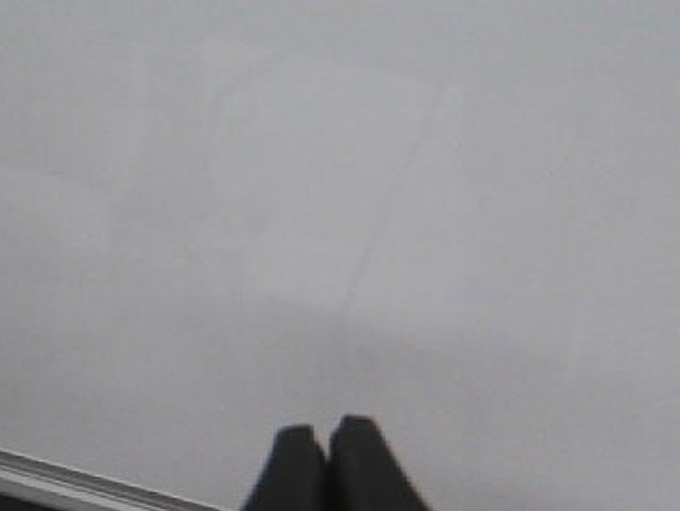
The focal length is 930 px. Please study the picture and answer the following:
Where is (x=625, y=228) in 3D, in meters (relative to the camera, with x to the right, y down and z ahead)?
(0.085, -0.008, 0.278)

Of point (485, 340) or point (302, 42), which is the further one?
point (485, 340)

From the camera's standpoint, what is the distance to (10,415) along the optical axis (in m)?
0.368

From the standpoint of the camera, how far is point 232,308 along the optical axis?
32.2 cm

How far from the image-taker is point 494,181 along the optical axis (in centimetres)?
28.2

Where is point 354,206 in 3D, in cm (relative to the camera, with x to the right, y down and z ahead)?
(0.5, -1.6, 29.6)

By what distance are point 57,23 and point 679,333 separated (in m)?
0.217

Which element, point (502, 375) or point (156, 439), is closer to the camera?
point (502, 375)

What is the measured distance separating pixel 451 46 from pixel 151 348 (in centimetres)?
15.4

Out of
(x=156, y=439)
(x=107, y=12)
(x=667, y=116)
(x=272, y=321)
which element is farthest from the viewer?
(x=156, y=439)

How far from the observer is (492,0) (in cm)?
26.2

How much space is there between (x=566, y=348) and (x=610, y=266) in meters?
0.031

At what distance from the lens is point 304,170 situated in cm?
29.5

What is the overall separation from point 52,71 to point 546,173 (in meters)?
0.161

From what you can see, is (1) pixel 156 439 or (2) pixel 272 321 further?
(1) pixel 156 439

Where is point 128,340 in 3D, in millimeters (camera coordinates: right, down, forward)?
(-77, 31, 338)

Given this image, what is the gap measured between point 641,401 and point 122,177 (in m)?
0.184

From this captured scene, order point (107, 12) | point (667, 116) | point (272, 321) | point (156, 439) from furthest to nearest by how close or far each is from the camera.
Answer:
point (156, 439), point (272, 321), point (107, 12), point (667, 116)

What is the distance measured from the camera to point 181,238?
315 mm

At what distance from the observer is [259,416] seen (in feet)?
1.108

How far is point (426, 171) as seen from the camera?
0.286 m

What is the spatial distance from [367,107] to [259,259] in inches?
2.57

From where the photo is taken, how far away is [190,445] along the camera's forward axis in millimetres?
352
